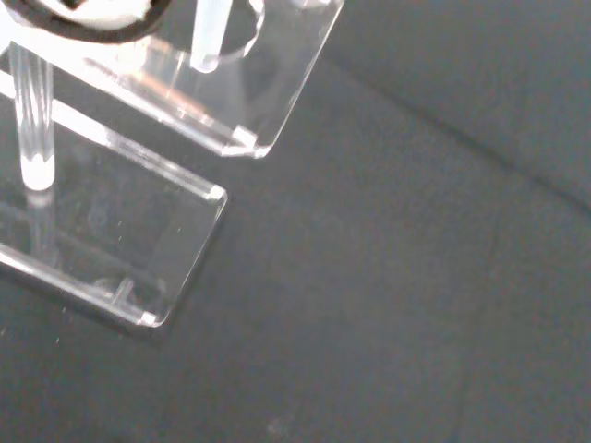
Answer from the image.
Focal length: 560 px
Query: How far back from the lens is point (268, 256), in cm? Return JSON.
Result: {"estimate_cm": 36.5}
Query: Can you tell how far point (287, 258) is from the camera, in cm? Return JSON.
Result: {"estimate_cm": 36.9}
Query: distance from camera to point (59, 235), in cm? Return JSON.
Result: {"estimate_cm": 32.0}
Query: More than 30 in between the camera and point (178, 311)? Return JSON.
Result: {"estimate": false}
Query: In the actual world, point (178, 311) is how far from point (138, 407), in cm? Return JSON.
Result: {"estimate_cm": 5.6}
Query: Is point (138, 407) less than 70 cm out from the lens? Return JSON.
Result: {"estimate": true}
